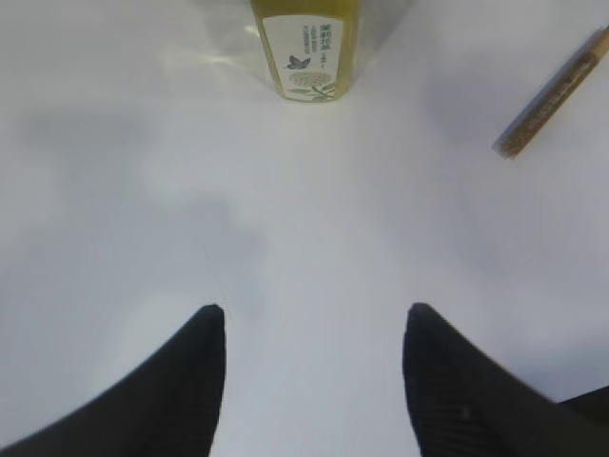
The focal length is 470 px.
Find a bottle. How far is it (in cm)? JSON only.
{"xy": [307, 35], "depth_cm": 25.9}
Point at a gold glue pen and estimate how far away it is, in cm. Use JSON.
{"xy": [525, 129], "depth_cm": 34.8}
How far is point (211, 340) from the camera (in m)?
0.10
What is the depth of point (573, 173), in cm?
35.3
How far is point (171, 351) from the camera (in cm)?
9.2
